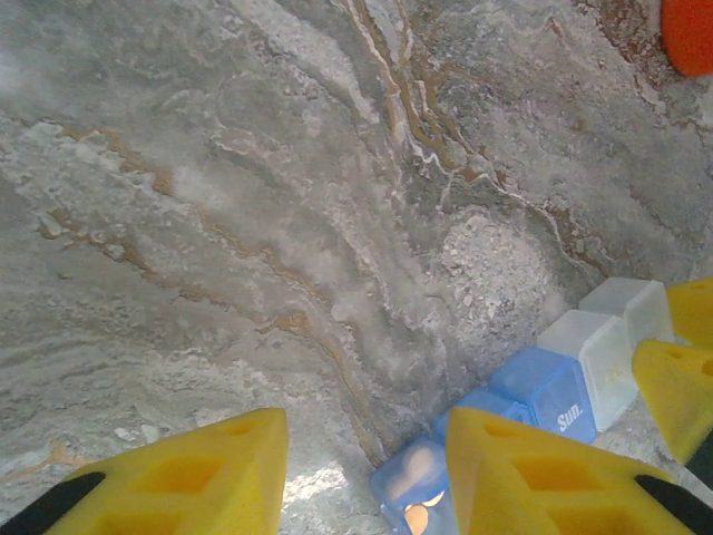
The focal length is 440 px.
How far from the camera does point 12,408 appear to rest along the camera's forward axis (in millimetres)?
96

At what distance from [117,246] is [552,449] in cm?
10.0

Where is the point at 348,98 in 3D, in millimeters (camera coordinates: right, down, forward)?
(-4, -49, 127)

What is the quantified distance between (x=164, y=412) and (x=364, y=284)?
0.215ft

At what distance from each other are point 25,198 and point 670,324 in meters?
0.229

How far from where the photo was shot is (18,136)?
91 millimetres

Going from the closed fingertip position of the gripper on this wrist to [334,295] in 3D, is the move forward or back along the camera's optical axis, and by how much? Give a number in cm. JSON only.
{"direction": "forward", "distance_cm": 3.9}

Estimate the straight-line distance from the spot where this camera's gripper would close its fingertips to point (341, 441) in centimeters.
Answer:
5.0

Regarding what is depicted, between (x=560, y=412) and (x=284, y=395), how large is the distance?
0.319 ft

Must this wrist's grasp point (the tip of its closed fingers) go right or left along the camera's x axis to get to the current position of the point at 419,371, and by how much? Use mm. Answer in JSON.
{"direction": "right", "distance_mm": 18}

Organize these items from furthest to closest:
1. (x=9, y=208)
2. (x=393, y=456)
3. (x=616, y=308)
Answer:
(x=616, y=308) > (x=393, y=456) > (x=9, y=208)

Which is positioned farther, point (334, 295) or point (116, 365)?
point (334, 295)

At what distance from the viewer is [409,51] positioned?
0.444 ft

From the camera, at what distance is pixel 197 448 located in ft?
0.236

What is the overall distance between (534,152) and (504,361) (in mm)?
82

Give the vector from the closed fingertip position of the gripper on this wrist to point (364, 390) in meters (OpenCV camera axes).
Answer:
(0.000, 0.004, 0.047)

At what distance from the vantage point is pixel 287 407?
12.8cm

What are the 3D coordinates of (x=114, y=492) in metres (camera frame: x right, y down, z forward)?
(-0.034, 0.031, 0.059)

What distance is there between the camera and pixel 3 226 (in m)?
0.092

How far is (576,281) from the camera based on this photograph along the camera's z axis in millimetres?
187

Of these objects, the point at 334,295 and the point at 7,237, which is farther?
the point at 334,295

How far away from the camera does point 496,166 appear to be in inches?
6.21

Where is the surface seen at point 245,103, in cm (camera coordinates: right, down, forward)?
(-3.0, -4.3, 11.3)

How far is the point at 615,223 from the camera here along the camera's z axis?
196 millimetres

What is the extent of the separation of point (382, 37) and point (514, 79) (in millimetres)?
56

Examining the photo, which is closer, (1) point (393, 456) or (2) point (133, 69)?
(2) point (133, 69)

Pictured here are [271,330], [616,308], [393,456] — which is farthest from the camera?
[616,308]
